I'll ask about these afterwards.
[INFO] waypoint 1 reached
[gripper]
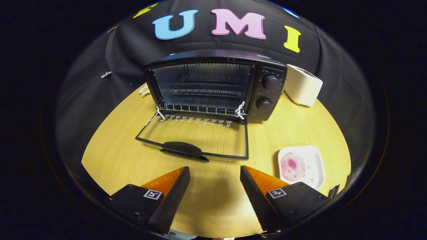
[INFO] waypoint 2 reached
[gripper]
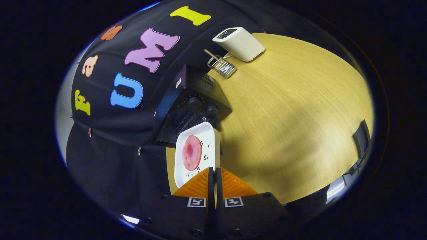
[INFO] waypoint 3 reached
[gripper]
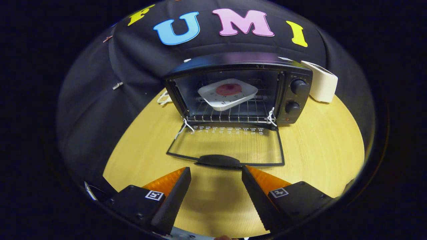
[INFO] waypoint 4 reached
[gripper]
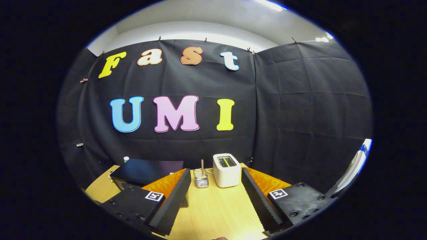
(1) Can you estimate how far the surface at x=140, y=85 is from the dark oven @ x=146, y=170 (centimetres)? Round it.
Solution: Approximately 77 cm.
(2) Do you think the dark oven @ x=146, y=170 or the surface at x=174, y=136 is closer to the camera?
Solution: The dark oven @ x=146, y=170.
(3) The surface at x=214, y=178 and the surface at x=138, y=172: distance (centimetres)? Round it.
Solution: Approximately 46 cm.
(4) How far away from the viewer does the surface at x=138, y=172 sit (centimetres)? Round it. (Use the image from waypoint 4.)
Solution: Approximately 35 cm.
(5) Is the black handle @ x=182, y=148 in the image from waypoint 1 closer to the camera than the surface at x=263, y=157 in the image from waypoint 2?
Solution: Yes.
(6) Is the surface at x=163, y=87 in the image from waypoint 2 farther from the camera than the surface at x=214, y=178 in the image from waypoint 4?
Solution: Yes.
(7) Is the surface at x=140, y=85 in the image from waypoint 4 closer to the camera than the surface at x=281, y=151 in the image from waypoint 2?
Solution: No.
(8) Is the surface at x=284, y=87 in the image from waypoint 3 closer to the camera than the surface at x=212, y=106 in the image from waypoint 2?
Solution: Yes.
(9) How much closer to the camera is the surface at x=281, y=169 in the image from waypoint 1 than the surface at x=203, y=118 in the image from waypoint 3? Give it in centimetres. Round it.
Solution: 10 cm.
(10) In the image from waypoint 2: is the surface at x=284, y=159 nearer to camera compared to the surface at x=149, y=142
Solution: Yes.
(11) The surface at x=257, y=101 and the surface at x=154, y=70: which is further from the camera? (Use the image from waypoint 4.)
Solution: The surface at x=257, y=101.
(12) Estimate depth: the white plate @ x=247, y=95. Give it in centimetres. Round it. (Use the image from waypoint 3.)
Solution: Approximately 26 cm.
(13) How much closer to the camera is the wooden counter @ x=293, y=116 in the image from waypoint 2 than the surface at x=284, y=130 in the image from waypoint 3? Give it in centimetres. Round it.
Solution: 5 cm.
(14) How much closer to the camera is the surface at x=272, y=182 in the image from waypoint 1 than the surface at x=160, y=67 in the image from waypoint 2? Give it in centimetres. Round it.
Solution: 53 cm.
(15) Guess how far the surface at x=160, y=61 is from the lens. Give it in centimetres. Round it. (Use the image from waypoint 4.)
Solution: Approximately 73 cm.
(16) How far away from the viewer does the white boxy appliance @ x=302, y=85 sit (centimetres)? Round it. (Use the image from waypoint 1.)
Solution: Approximately 31 cm.
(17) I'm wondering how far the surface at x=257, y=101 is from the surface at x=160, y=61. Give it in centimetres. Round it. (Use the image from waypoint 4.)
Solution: Approximately 107 cm.
